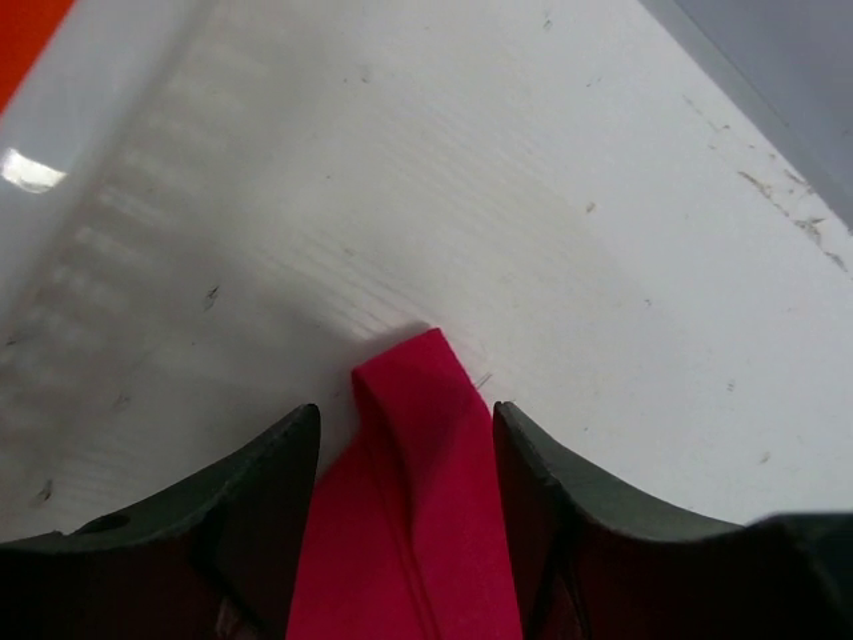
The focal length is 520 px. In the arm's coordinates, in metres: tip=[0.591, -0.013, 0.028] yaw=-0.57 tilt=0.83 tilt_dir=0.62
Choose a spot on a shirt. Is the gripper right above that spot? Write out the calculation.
Shirt: at (412, 507)
Where the gripper would land: (398, 404)
Error right in the picture ≈ 0.005 m
Error up in the picture ≈ -0.034 m
Picture right, in the arm's axes = (cos(yaw), sin(yaw)) = (cos(-0.57), sin(-0.57)) = (0.842, -0.540)
Picture up, in the arm's axes = (-sin(yaw), cos(yaw)) = (0.540, 0.842)
Move = error right * picture right + error up * picture up = 0.005 * (0.842, -0.540) + (-0.034) * (0.540, 0.842) = (-0.014, -0.031) m
New position = tip + move = (0.591, -0.013) + (-0.014, -0.031) = (0.577, -0.044) m
Distance to move = sqrt((-0.014)^2 + (-0.031)^2) = 0.034 m
Lined up (within 0.02 m)? 0.034 >= 0.02, so no
